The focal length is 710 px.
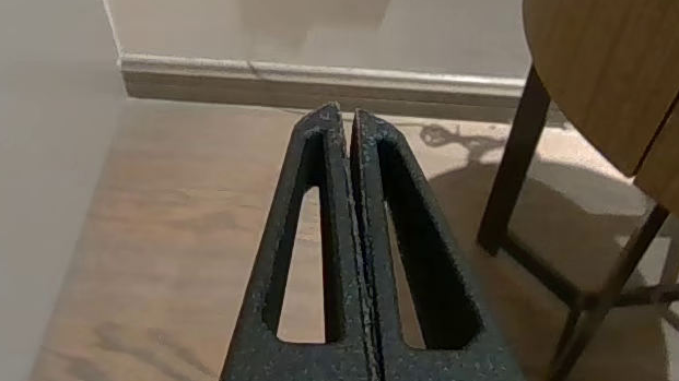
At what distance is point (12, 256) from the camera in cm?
70.9

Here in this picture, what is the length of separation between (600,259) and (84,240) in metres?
0.64

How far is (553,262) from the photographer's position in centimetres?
88.5

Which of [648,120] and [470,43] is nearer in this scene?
[648,120]

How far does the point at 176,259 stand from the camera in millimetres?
862

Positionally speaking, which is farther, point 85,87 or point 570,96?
point 85,87

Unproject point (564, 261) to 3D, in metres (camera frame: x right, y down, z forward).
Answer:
(0.271, 0.085, 0.889)

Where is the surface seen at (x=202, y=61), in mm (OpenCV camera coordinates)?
(-188, -177, 955)

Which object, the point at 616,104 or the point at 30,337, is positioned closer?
the point at 616,104

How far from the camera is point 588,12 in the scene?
0.39m

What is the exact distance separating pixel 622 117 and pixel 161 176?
66.1 centimetres

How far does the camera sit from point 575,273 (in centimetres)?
87.9

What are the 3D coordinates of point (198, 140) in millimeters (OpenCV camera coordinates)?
(-196, -70, 969)

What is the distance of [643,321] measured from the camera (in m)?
0.84

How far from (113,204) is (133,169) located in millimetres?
60

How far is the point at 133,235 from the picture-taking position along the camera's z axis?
2.884ft

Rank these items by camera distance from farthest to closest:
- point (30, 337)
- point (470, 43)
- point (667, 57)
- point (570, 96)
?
point (470, 43) → point (30, 337) → point (570, 96) → point (667, 57)

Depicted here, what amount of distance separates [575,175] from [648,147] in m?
0.58

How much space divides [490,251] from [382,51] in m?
0.28

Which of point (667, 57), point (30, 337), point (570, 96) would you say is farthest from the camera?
point (30, 337)

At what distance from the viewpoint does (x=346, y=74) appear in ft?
3.12

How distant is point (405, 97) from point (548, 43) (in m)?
0.53

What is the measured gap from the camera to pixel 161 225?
2.915ft
